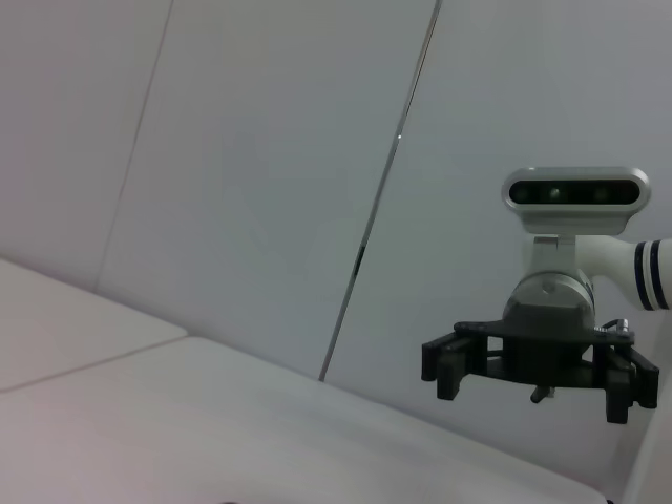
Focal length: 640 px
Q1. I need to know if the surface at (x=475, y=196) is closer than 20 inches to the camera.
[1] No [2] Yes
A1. 1

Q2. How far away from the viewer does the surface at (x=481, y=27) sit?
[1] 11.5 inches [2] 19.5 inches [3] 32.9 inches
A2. 3

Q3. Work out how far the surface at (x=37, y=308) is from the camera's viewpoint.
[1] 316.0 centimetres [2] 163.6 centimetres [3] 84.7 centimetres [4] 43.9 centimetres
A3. 3

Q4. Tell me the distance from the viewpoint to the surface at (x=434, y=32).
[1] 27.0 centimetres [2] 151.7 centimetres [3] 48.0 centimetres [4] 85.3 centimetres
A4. 4

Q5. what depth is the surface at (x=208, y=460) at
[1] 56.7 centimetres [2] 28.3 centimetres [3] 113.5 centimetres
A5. 1

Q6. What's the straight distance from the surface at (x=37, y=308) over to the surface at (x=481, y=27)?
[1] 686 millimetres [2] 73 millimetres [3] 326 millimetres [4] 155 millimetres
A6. 1

